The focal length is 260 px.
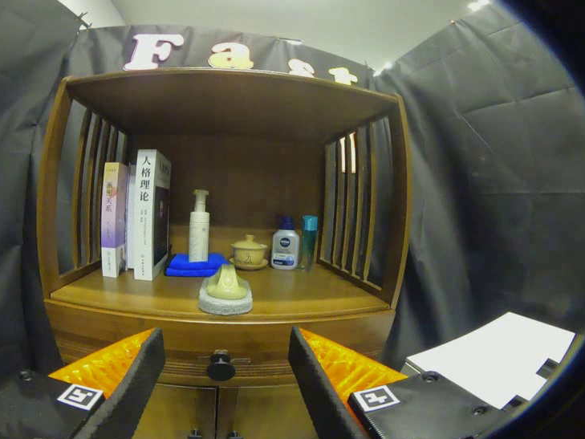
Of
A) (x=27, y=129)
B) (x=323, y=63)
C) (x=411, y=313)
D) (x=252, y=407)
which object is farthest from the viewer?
(x=323, y=63)

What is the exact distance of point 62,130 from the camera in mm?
261

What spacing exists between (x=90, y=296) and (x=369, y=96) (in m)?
0.571

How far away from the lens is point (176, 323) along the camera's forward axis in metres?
0.284

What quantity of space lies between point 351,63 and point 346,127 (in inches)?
69.29

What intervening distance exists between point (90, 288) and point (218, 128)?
48.2 centimetres

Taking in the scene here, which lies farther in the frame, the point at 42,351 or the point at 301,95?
the point at 42,351

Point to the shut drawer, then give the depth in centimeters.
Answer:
(220, 339), 29.9 centimeters

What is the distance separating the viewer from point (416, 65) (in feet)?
3.838

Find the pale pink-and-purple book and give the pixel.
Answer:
(113,218)

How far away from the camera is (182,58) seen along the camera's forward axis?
1239 millimetres

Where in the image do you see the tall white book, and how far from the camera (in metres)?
(152, 214), 0.411 metres

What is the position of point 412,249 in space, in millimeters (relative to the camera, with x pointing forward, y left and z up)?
(1074, -537, -144)

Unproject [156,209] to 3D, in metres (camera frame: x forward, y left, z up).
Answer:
(0.441, 0.249, 0.024)

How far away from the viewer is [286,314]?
342mm

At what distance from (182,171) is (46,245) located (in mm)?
421

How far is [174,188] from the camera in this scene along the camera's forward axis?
615 millimetres

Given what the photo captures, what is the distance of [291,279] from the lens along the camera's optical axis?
526 mm

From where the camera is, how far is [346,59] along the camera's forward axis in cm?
173.5

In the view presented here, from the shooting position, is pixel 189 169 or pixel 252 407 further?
pixel 189 169
